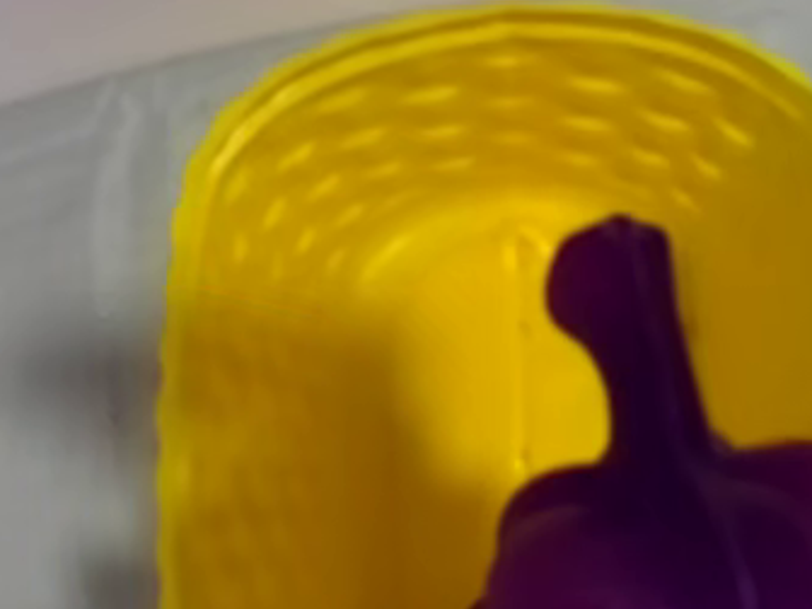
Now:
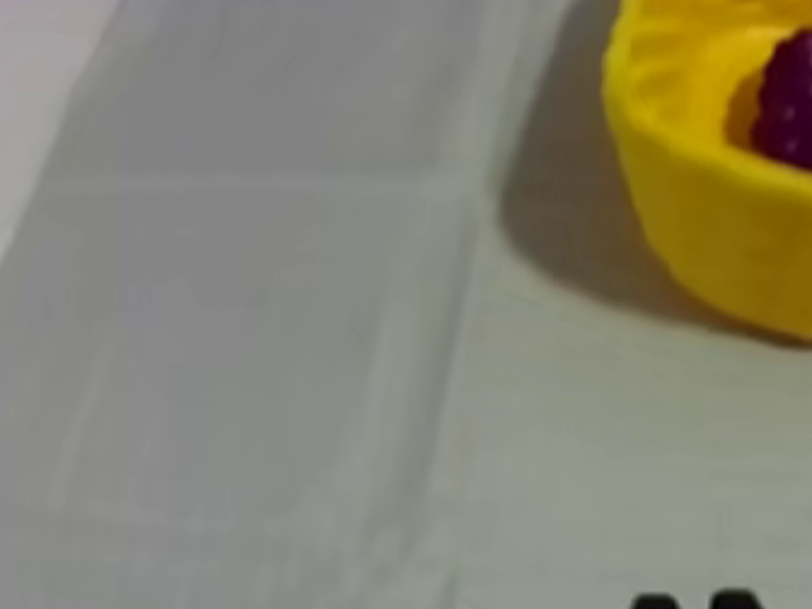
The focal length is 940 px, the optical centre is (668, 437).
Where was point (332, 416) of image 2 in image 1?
out of view
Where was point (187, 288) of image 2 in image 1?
out of view
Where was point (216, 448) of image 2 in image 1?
out of view
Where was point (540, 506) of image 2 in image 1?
out of view
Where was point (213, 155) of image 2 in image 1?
out of view
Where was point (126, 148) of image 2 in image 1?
out of view
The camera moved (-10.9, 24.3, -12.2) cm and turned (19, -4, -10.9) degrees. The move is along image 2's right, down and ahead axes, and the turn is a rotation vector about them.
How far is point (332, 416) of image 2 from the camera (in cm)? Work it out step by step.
Same point in image 1: out of view, so can't triangulate
Estimated depth ~ 36.5 cm
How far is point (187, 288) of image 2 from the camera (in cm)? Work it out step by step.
Same point in image 1: out of view, so can't triangulate
Estimated depth ~ 38.5 cm
